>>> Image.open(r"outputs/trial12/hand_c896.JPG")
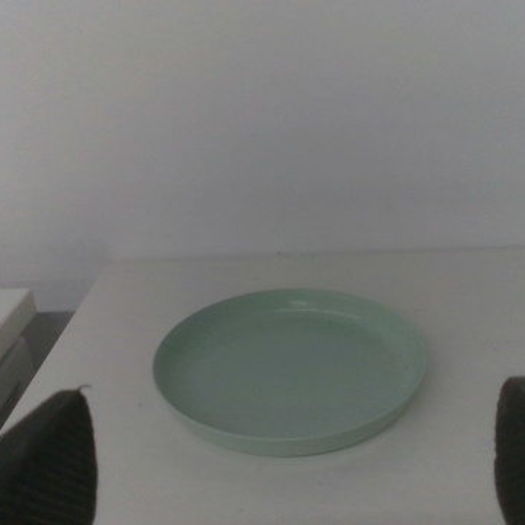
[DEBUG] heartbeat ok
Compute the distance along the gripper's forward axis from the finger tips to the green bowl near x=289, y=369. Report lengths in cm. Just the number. 29.8
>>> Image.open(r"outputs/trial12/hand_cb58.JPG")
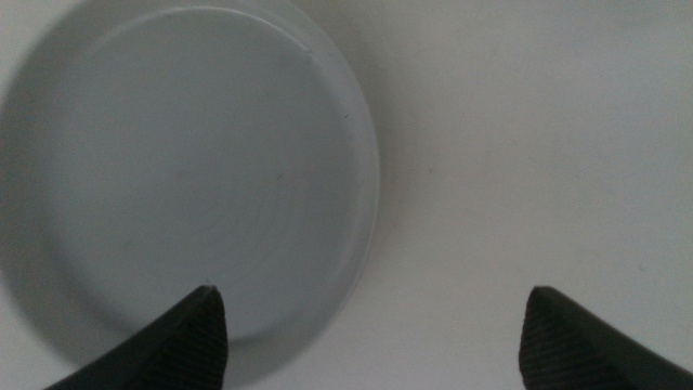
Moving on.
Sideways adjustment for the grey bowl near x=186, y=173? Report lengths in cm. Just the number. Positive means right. -8.2
